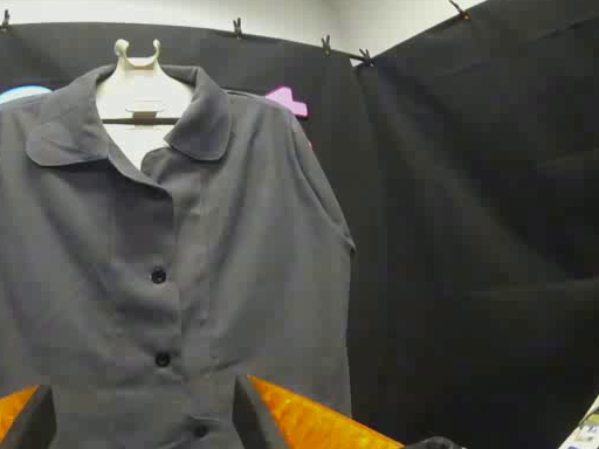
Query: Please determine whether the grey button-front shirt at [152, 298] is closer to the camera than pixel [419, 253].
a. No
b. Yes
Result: b
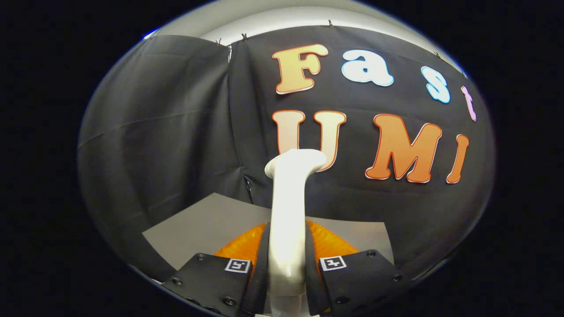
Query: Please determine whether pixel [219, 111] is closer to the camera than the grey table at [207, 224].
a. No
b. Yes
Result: a
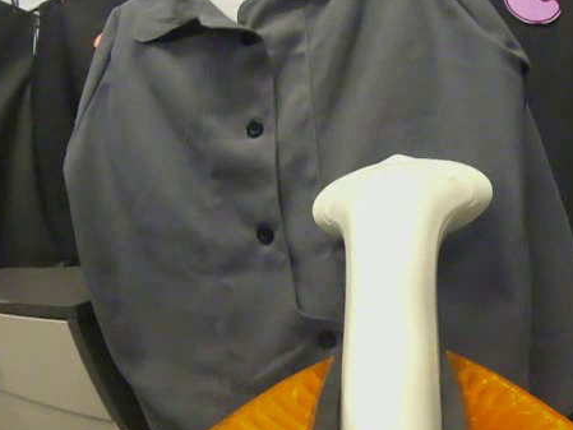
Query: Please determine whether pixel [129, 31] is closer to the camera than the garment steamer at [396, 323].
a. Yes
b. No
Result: b
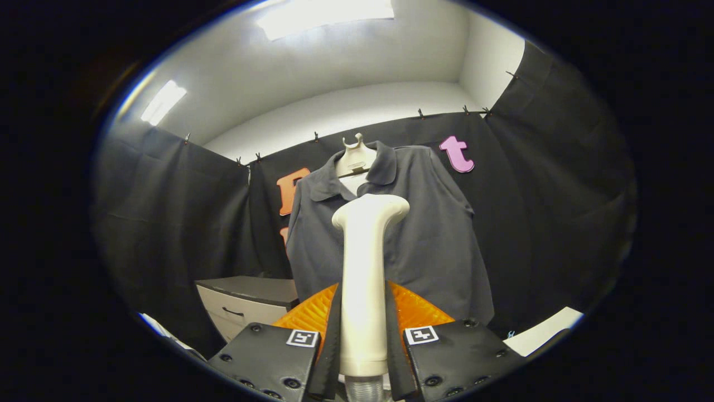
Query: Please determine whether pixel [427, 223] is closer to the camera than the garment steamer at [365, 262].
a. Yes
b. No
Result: b
